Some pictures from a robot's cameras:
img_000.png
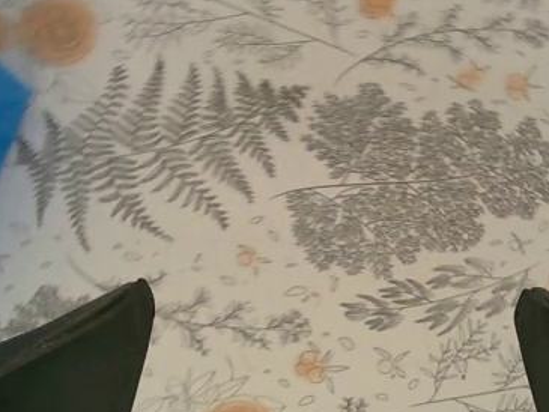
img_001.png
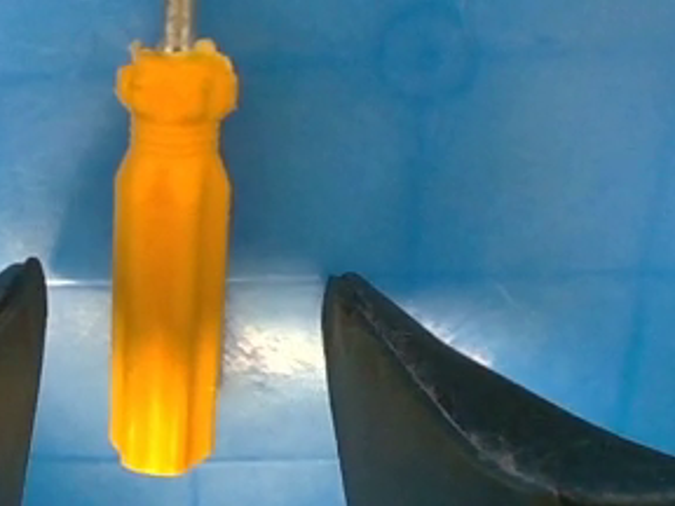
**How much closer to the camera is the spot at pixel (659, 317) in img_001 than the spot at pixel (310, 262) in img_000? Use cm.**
15.9 centimeters

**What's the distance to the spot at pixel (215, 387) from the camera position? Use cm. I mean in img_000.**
about 30.8 centimeters

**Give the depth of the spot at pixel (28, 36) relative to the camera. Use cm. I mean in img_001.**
about 13.6 centimeters

